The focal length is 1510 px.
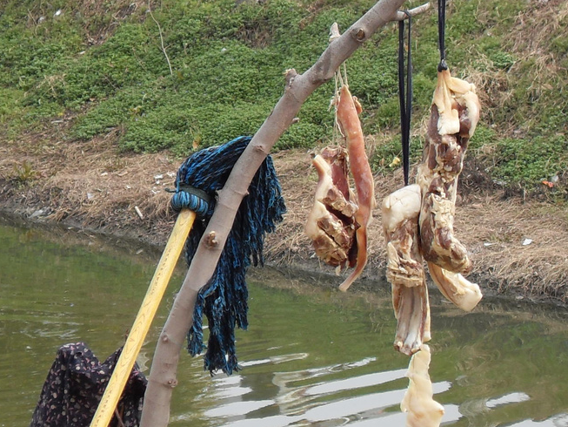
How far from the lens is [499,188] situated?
9298 millimetres

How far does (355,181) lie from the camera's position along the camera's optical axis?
12.0 ft

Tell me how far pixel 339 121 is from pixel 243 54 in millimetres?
7797

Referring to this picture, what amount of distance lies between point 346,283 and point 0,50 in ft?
31.4

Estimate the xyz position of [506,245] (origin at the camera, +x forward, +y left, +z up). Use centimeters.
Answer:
(849, -126, -18)

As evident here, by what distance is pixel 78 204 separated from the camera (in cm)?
1026

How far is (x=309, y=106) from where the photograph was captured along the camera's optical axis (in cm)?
1044

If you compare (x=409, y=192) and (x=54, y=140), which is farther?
(x=54, y=140)

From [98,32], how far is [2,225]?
105 inches

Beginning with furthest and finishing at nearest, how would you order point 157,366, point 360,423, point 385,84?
1. point 385,84
2. point 360,423
3. point 157,366

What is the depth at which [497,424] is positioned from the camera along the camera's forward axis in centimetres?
629

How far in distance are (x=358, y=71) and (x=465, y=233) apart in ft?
7.11

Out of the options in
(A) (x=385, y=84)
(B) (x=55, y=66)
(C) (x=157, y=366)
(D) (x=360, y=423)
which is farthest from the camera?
(B) (x=55, y=66)

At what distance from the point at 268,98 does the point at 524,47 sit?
6.28 feet

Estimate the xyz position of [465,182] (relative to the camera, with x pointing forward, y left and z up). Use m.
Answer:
(9.51, -1.15, 0.20)

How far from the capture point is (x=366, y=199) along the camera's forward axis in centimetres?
367

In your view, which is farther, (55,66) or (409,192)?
(55,66)

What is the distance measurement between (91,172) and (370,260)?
2.96 metres

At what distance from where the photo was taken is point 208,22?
467 inches

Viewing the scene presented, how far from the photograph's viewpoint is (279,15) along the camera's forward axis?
11506mm

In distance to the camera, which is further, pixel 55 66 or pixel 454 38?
pixel 55 66

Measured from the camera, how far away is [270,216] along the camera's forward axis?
3727mm

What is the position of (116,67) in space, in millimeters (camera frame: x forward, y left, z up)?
(11944, 1312, 1148)
